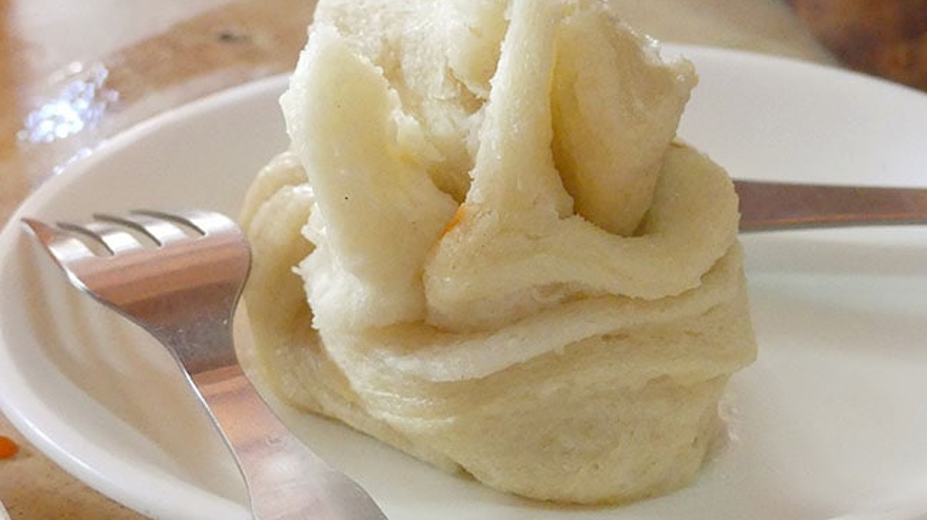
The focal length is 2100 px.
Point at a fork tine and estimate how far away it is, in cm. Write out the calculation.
Position in the image: (106, 234)
Opposite edges: (58, 224), (142, 245)
Size in pixels = sqrt((142 - 58)**2 + (245 - 224)**2) = 87 px
True size ~ 1.2 cm
Distance from the camera = focal length * true size / size in pixels = 2100 * 1.2 / 87 = 29.0 cm
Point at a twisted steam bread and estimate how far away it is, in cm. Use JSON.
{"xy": [499, 231], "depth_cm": 25.3}
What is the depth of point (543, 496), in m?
0.258
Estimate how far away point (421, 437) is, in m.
0.259
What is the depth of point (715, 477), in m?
0.265
